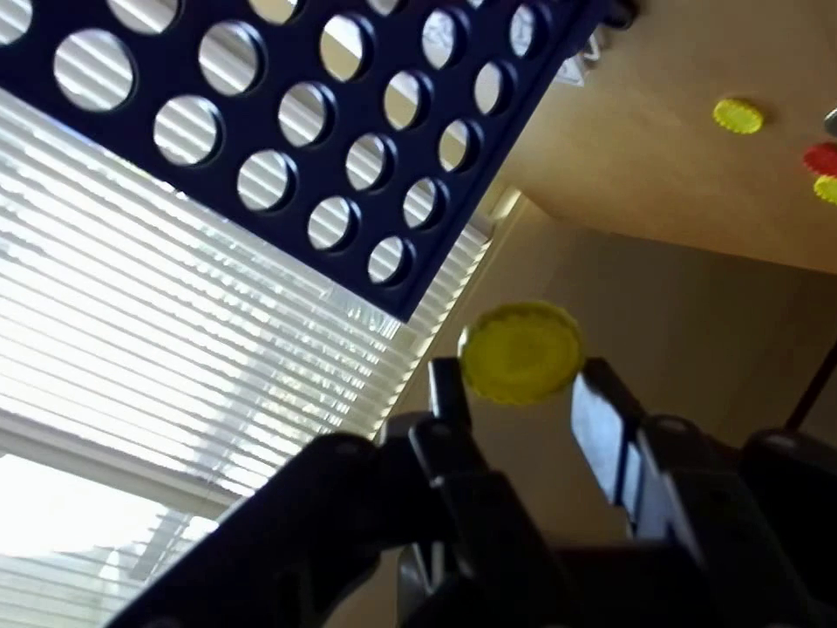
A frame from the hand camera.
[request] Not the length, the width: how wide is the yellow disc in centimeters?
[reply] 3.0 centimeters
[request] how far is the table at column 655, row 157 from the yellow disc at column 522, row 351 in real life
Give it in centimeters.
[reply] 50.9 centimeters
